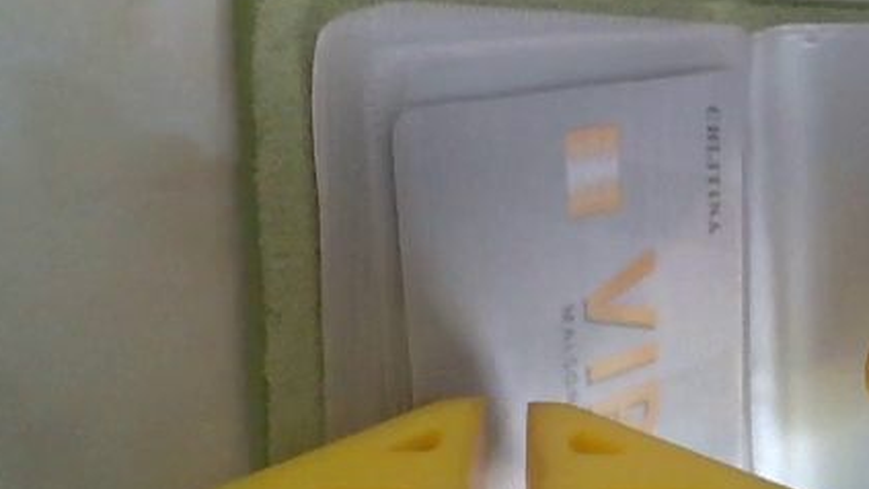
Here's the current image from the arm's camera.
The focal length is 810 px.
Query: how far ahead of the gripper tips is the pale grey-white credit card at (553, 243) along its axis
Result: Approx. 2.0 centimetres.
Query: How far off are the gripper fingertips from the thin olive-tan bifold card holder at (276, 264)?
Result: Looks like 3.3 centimetres.
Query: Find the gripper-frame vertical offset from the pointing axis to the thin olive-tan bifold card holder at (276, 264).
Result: Shift 2.1 centimetres up.
